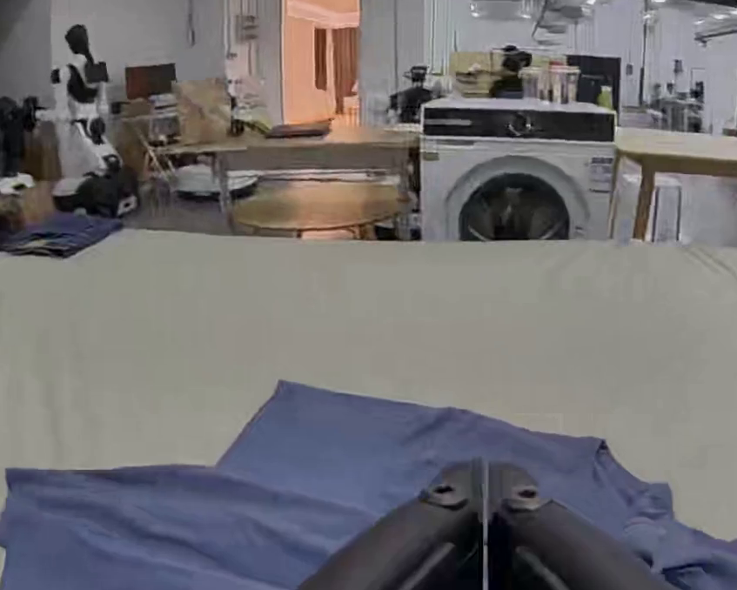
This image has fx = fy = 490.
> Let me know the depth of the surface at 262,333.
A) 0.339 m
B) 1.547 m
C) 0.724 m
C) 0.724 m
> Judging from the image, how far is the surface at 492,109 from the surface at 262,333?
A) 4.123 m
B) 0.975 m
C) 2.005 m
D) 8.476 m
B) 0.975 m
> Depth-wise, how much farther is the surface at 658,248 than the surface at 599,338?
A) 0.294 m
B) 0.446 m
A) 0.294 m
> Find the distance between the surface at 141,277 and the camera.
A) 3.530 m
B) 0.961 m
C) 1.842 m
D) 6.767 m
B) 0.961 m
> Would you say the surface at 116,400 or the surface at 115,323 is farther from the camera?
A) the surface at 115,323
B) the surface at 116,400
A) the surface at 115,323
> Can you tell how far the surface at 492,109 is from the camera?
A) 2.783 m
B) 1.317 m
B) 1.317 m
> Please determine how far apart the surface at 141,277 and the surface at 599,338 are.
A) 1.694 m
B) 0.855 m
B) 0.855 m
